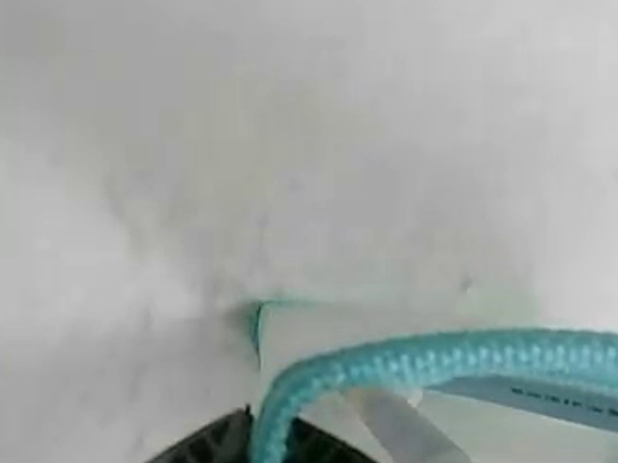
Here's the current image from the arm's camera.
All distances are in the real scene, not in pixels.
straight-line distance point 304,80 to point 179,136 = 51 millimeters
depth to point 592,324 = 324 millimeters
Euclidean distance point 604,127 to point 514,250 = 62 millimeters
